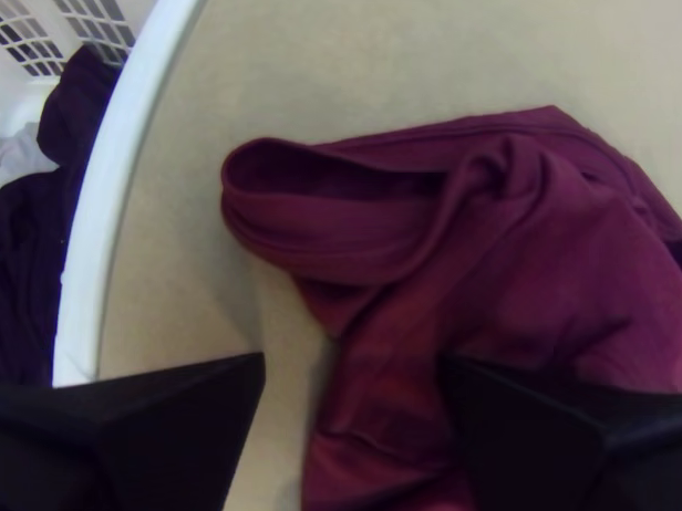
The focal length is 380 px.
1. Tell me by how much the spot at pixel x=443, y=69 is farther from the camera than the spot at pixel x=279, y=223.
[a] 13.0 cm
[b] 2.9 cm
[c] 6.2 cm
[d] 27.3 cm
b
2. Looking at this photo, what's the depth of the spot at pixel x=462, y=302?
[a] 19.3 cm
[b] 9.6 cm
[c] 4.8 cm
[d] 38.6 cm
b
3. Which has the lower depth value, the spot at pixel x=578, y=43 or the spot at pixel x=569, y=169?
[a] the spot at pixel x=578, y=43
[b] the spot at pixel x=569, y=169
b
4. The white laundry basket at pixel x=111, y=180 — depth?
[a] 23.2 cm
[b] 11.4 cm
b
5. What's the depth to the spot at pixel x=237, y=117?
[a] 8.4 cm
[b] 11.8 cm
b
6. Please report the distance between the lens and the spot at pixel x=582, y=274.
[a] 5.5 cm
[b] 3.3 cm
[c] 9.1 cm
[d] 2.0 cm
c
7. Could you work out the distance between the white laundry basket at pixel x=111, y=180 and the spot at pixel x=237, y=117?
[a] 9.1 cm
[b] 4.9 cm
b
